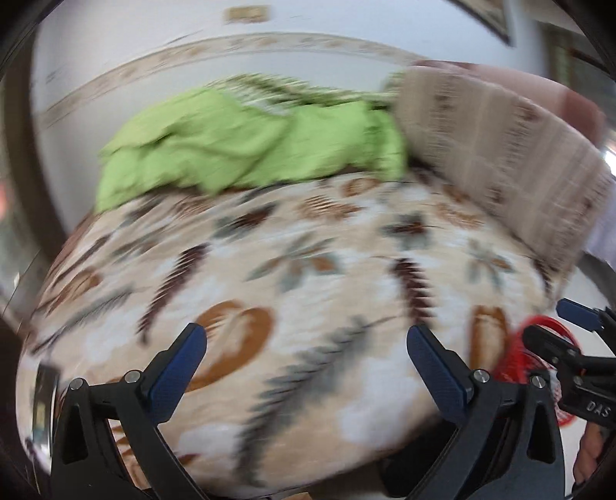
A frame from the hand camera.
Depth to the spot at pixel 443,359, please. About 7.5 centimetres
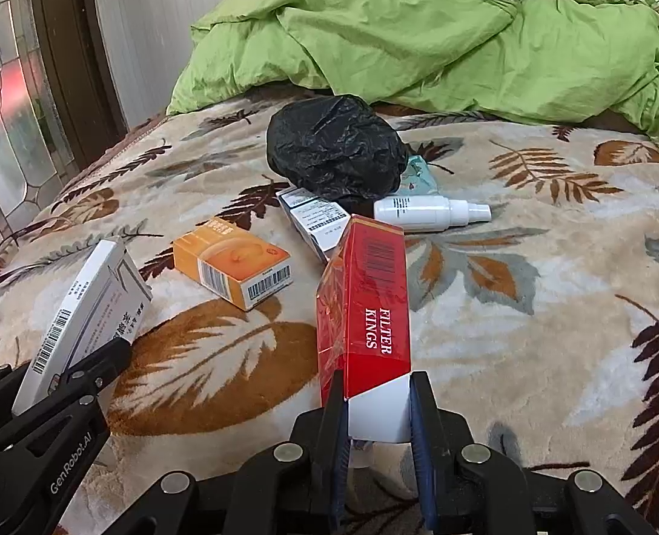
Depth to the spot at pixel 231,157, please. About 46.6 centimetres
